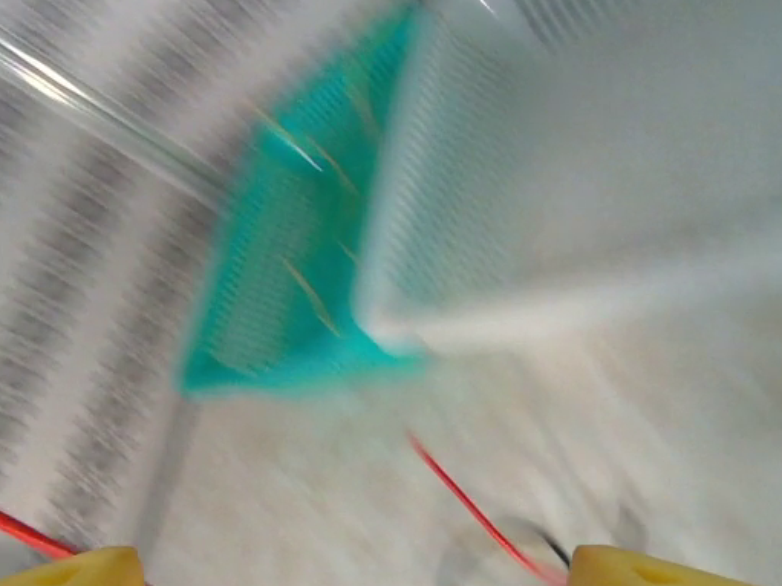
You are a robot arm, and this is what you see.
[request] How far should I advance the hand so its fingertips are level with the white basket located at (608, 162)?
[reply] roughly 36.2 centimetres
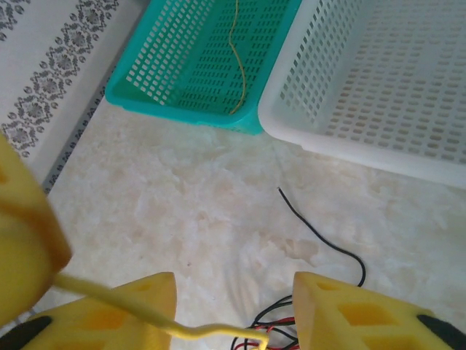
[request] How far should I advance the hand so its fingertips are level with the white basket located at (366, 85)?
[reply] roughly 30.6 centimetres
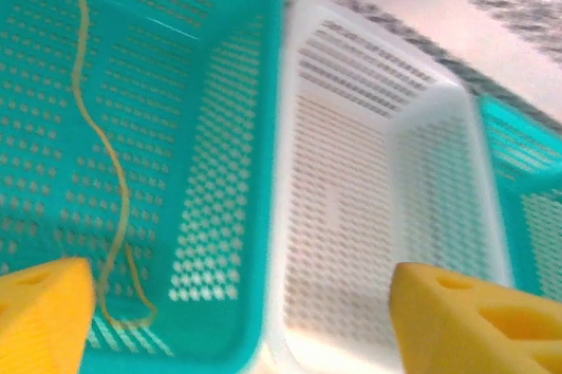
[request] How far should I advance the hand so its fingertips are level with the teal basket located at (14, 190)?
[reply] roughly 18.5 centimetres
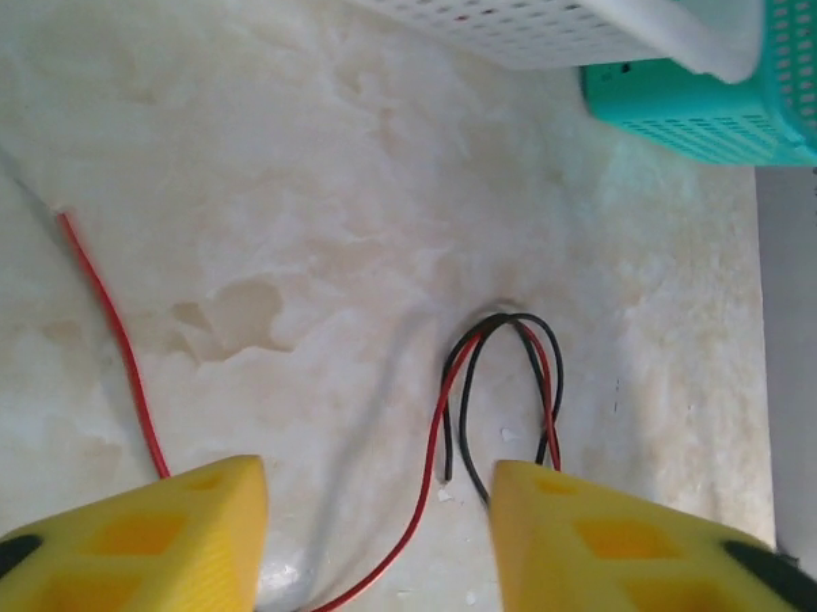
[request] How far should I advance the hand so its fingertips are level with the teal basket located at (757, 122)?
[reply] roughly 20.6 centimetres
